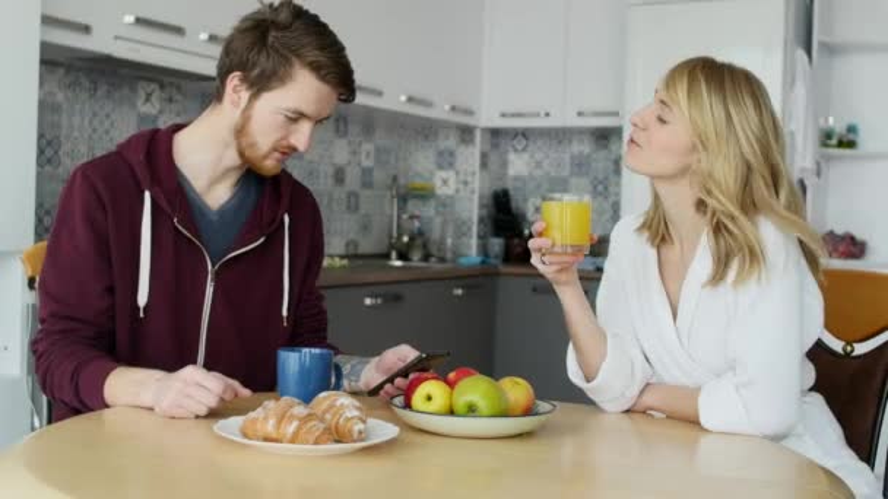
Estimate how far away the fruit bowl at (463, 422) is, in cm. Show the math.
Edge pixels: (390, 406), (556, 410)
True size ≈ 21.5 cm
Size in pixels = √((556 − 390)² + (410 − 406)²) = 166 px
Focal length ≈ 1200 px
Distance from the camera = focal length × true size / size in pixels = 1200 × 21.5 / 166 = 155.4 cm
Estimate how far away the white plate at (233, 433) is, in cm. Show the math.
Edge pixels: (214, 432), (399, 433)
True size ≈ 22.1 cm
Size in pixels = √((399 − 214)² + (433 − 432)²) = 185 px
Distance from the camera = focal length × true size / size in pixels = 1200 × 22.1 / 185 = 143.4 cm
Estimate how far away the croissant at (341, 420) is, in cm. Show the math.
Edge pixels: (323, 392), (361, 440)
True size ≈ 7.5 cm
Size in pixels = √((361 − 323)² + (440 − 392)²) = 61 px
Distance from the camera = focal length × true size / size in pixels = 1200 × 7.5 / 61 = 147.5 cm
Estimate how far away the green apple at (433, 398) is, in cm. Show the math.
Edge pixels: (410, 399), (451, 399)
True size ≈ 5.5 cm
Size in pixels = 451 − 410 = 41 px
Distance from the camera = focal length × true size / size in pixels = 1200 × 5.5 / 41 = 161.0 cm
